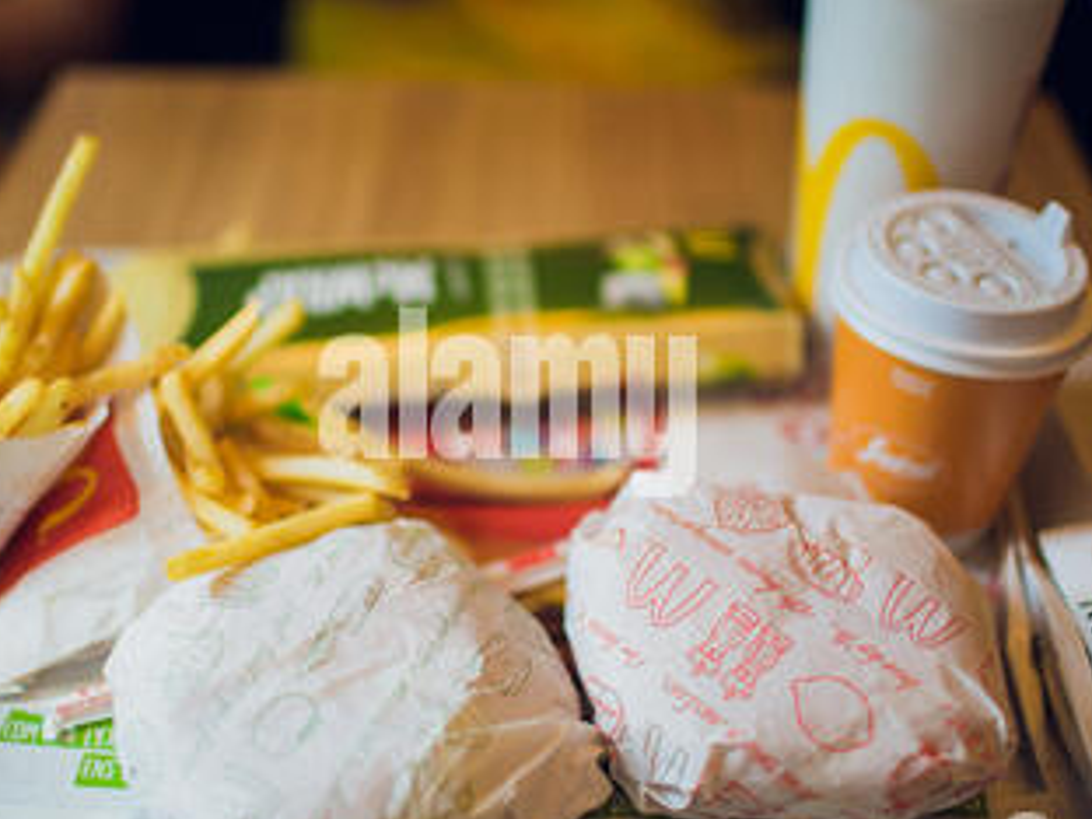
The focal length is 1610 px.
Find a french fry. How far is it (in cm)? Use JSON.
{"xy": [278, 537], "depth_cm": 45.7}
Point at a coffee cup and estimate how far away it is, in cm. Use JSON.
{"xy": [953, 348], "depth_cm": 45.5}
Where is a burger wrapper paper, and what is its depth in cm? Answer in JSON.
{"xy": [344, 722], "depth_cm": 41.0}
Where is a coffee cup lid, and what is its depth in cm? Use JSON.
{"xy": [967, 285], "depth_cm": 46.0}
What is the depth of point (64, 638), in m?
0.463
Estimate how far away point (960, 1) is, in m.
0.486
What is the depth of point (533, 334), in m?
0.558
